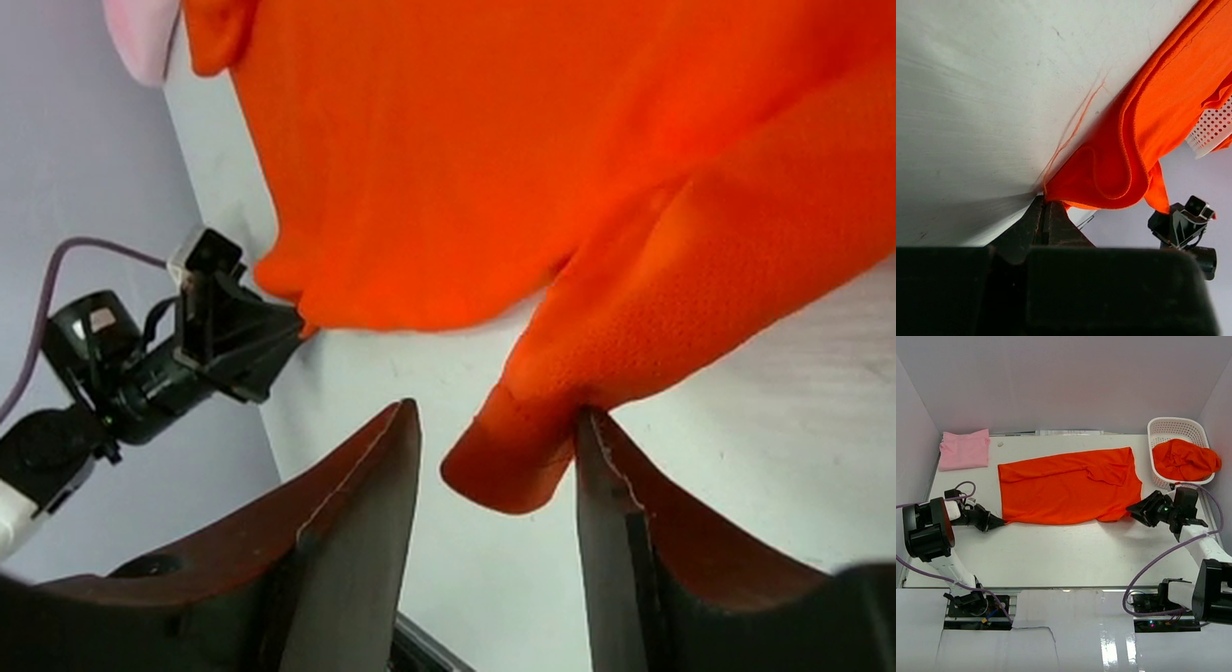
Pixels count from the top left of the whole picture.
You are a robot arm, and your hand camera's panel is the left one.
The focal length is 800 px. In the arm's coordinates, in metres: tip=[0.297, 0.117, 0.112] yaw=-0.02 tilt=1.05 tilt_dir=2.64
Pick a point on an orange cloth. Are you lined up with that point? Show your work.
Orange cloth: pixel (520, 451)
Where the gripper would land if lowered vertically: (515, 412)
Gap right in the picture ≈ 0.002 m
Gap up in the picture ≈ -0.008 m
Picture right, in the arm's axes = (cos(yaw), sin(yaw)) = (cos(-0.02), sin(-0.02)) = (1.000, -0.020)
Picture up, in the arm's axes = (-sin(yaw), cos(yaw)) = (0.020, 1.000)
Move = gap right · picture right + gap up · picture up = 0.002 · (1.000, -0.020) + (-0.008) · (0.020, 1.000) = (0.002, -0.008) m
New position = tip + move = (0.297, 0.117) + (0.002, -0.008) = (0.299, 0.109) m
Distance to move = √(0.002² + (-0.008)²) = 0.008 m
Lined up (within 0.02 m)? 0.008 < 0.02, so yes
